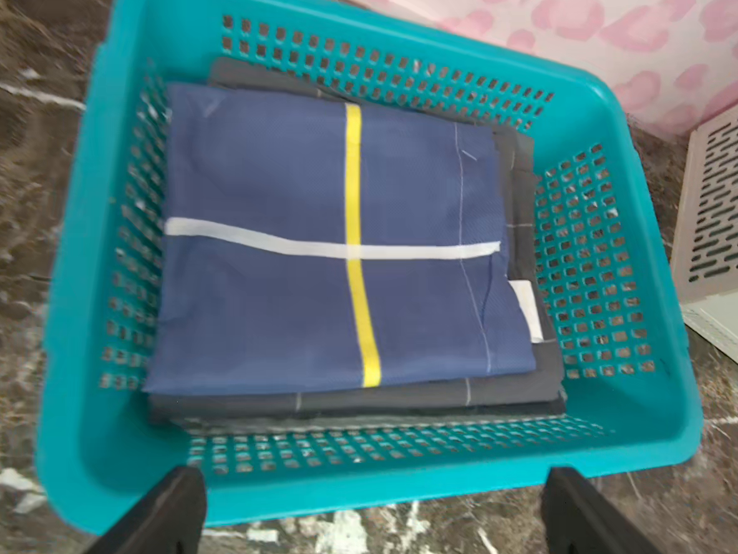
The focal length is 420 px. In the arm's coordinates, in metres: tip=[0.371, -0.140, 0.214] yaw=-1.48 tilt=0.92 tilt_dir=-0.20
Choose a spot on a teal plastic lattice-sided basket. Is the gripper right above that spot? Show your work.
Teal plastic lattice-sided basket: at (76, 280)
Spot straight below the gripper: (291, 464)
Error right in the picture ≈ -0.094 m
Error up in the picture ≈ 0.065 m
Picture right, in the arm's axes = (cos(yaw), sin(yaw)) = (cos(-1.48), sin(-1.48)) = (0.091, -0.996)
Picture up, in the arm's axes = (-sin(yaw), cos(yaw)) = (0.996, 0.091)
Move = error right * picture right + error up * picture up = -0.094 * (0.091, -0.996) + 0.065 * (0.996, 0.091) = (0.056, 0.100) m
New position = tip + move = (0.371, -0.140) + (0.056, 0.100) = (0.427, -0.040) m
Distance to move = sqrt(0.056^2 + 0.100^2) = 0.115 m
Lined up (within 0.02 m)? 0.115 >= 0.02, so no
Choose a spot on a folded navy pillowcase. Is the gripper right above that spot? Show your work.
Folded navy pillowcase: at (254, 306)
Spot straight below the gripper: (291, 464)
Error right in the picture ≈ -0.023 m
Error up in the picture ≈ 0.066 m
Picture right, in the arm's axes = (cos(yaw), sin(yaw)) = (cos(-1.48), sin(-1.48)) = (0.091, -0.996)
Picture up, in the arm's axes = (-sin(yaw), cos(yaw)) = (0.996, 0.091)
Move = error right * picture right + error up * picture up = -0.023 * (0.091, -0.996) + 0.066 * (0.996, 0.091) = (0.064, 0.029) m
New position = tip + move = (0.371, -0.140) + (0.064, 0.029) = (0.435, -0.111) m
Distance to move = sqrt(0.064^2 + 0.029^2) = 0.070 m
Lined up (within 0.02 m)? 0.070 >= 0.02, so no
